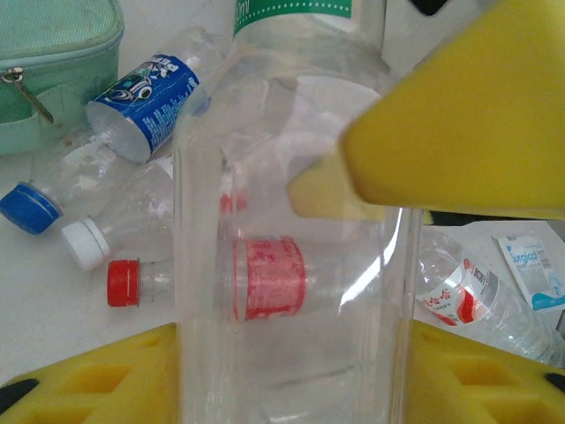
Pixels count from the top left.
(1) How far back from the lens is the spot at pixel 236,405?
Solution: 0.091 meters
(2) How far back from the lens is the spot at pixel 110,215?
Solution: 0.226 meters
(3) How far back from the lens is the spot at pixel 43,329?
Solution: 0.221 meters
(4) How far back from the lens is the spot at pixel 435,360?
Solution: 0.069 meters
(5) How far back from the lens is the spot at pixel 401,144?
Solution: 0.054 meters
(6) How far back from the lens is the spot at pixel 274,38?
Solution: 0.091 meters
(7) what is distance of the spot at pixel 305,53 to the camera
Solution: 0.088 meters
